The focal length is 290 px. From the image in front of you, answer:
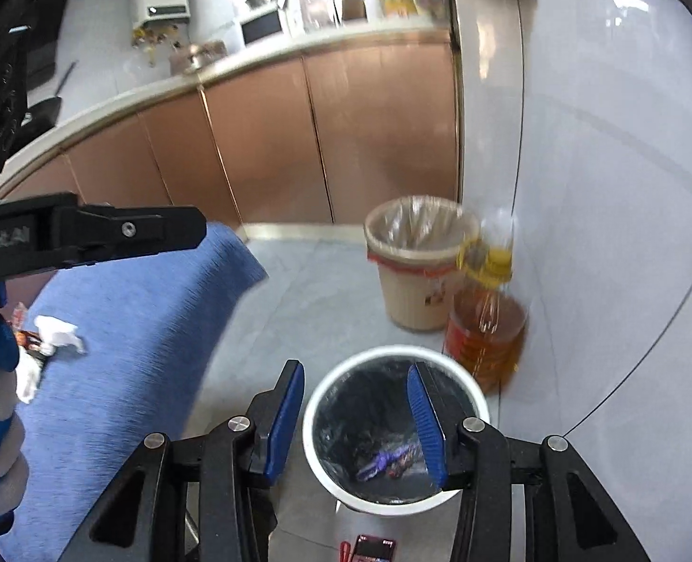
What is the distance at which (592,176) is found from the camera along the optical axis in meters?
0.227

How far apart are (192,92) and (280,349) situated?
986mm

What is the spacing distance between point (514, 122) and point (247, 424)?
28.65 inches

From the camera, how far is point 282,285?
1.013 meters

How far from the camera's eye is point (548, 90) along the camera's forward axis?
31.6 centimetres

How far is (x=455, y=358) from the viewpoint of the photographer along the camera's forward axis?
0.554m

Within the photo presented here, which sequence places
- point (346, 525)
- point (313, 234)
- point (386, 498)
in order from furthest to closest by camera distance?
point (313, 234)
point (346, 525)
point (386, 498)

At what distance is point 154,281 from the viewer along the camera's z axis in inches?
12.26

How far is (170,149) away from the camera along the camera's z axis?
0.802m

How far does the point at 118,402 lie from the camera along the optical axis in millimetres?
178

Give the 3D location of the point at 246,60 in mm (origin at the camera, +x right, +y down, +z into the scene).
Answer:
(-344, -751, 735)

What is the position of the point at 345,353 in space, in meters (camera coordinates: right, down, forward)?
(-0.002, 0.191, 0.755)

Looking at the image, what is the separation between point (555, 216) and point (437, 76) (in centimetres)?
55.3

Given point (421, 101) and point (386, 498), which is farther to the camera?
point (421, 101)

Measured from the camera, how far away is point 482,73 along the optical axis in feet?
1.534

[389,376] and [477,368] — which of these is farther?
[477,368]

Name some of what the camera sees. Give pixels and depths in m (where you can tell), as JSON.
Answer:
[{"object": "purple wrapper", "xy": [387, 461], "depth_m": 0.461}, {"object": "dark snack wrapper", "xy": [30, 341]}]

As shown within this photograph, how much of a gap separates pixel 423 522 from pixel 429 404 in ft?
1.768
